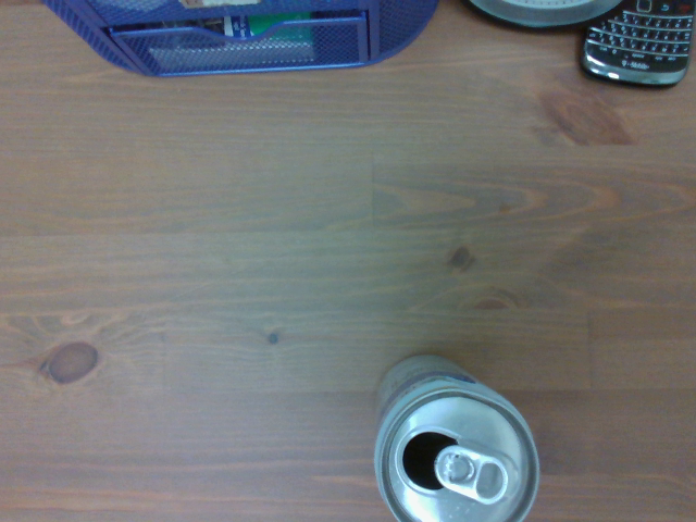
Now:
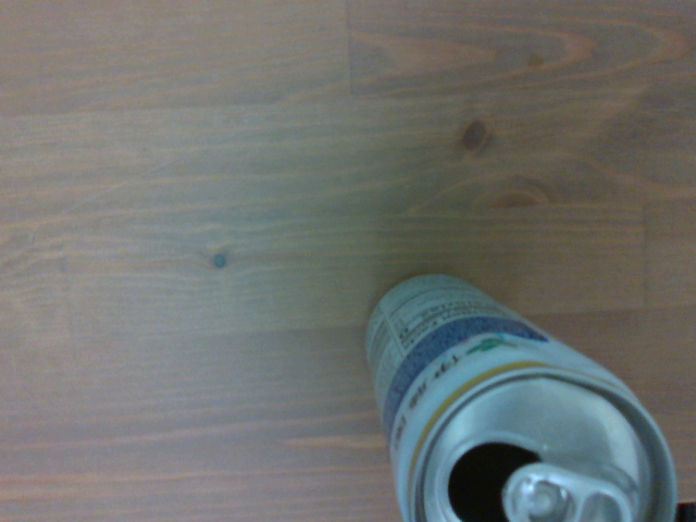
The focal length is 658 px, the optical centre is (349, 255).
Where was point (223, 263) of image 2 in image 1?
[275, 340]
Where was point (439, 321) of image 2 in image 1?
[415, 374]
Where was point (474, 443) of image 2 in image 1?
[419, 432]
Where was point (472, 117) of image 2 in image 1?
[458, 244]
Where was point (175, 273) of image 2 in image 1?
[241, 346]
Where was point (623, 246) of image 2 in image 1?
[572, 342]
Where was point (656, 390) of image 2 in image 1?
[602, 458]
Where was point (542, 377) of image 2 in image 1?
[460, 396]
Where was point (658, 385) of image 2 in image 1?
[604, 454]
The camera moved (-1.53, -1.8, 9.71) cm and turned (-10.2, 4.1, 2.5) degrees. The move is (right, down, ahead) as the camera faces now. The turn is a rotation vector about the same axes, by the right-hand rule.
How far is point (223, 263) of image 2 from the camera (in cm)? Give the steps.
Same point in image 1: (275, 340)
Lens distortion: small
Without the rotation = (275, 340) rotated by (10.2, -4.1, -2.5) degrees = (229, 227)
Shift in y = 227 - 263 = -36 px
Pixels from centre = 227 - 255 = -28 px
Depth = (focal length × move down - pixels from centre × move ahead) / shift = (658 × (-1.8) - (-28) × 9.71) / (-36) = (-1184.4 - (-271.88)) / (-36) = -912.52 / (-36) = 25.3 cm
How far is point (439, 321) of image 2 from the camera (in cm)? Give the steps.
Same point in image 1: (415, 374)
Lens distortion: small
Without the rotation = (415, 374) rotated by (10.2, -4.1, -2.5) degrees = (369, 253)
Shift in x = 369 - 439 = -70 px
Pixels from centre = 369 - 349 = 20 px
Depth = (focal length × move right - pixels from centre × move ahead) / shift = (658 × (-1.53) - 20 × 9.71) / (-70) = (-1006.74 - 194.2) / (-70) = -1200.94 / (-70) = 17.2 cm
